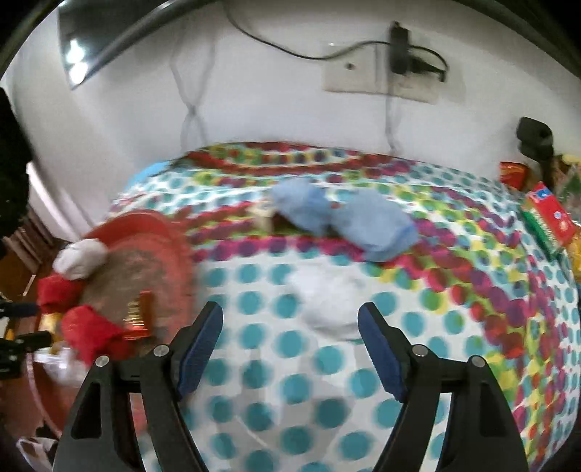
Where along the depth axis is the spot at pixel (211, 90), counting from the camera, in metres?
0.308 m
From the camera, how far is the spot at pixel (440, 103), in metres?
0.237 m
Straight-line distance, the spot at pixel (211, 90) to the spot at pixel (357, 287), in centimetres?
39.0 cm
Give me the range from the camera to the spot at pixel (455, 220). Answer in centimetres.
23.1 cm
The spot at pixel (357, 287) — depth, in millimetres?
194 mm
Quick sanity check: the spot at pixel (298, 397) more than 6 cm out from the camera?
yes
